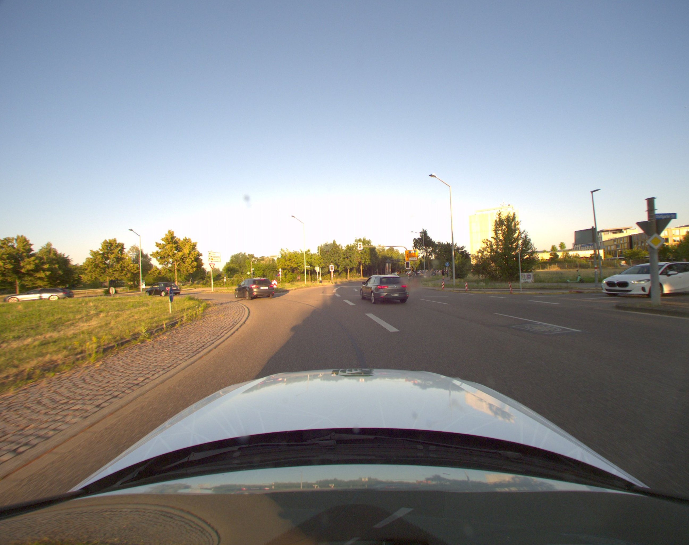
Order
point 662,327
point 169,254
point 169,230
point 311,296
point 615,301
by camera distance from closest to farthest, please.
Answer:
1. point 662,327
2. point 615,301
3. point 311,296
4. point 169,254
5. point 169,230

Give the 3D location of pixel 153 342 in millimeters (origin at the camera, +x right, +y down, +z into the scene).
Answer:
(-4385, 1580, 5769)

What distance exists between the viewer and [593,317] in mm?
7667

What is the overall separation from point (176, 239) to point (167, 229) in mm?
2129

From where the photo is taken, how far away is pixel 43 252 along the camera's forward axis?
1766 inches

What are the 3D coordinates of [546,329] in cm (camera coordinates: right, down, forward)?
(480, 139, 628)

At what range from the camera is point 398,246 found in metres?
36.2

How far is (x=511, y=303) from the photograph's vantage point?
11276 mm

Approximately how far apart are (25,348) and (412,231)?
180 feet

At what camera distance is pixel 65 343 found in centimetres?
528

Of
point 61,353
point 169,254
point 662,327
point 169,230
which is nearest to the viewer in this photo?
point 61,353

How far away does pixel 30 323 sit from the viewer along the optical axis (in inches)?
300

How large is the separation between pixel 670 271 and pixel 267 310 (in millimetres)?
18107

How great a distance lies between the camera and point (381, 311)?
9962 millimetres

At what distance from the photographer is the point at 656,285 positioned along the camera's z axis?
11.5 metres

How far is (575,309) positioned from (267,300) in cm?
1491

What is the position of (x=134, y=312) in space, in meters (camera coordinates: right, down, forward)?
(-8.23, 1.55, 9.87)

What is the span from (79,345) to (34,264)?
177ft

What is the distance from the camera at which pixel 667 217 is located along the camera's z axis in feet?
28.3

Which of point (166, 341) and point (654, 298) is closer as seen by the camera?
point (166, 341)

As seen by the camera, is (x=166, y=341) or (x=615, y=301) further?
(x=615, y=301)

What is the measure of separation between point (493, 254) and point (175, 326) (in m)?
30.1
